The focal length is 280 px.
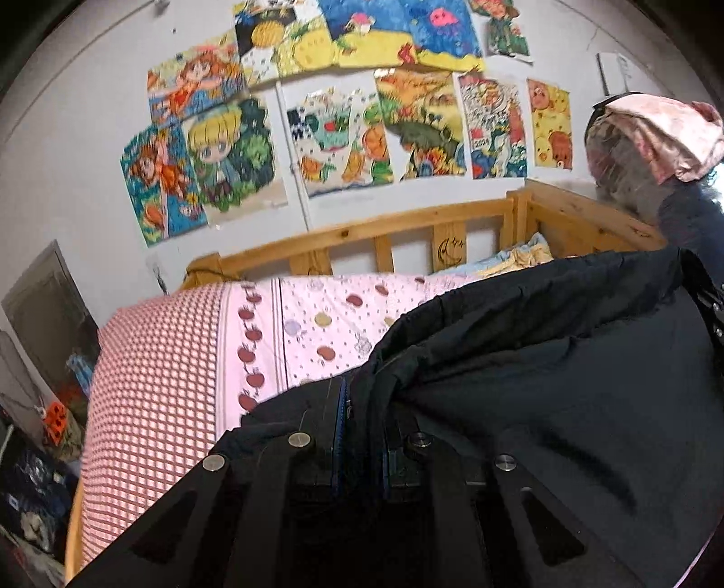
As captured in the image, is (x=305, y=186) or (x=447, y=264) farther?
(x=447, y=264)

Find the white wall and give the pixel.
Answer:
(68, 135)

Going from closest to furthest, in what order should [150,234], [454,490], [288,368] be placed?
[454,490]
[288,368]
[150,234]

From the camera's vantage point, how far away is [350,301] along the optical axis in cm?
34.2

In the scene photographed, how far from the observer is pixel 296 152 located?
64.7cm

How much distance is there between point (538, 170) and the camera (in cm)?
76.2

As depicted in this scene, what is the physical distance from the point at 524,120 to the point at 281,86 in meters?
0.787

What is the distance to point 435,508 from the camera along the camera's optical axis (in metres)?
0.047

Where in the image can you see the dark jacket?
[543,384]

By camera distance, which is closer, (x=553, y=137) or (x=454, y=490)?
(x=454, y=490)

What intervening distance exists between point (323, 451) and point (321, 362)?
0.230 m

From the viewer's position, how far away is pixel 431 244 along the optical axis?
836 mm

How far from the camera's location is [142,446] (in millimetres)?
172

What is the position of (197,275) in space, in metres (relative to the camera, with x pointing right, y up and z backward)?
(-0.449, 0.111, -0.688)

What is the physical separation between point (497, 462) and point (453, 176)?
34.33 inches

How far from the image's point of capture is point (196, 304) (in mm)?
284

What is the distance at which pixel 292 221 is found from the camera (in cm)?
74.9

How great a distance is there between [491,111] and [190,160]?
91.8 centimetres

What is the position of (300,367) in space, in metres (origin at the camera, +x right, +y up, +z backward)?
(-0.060, -0.056, -0.289)
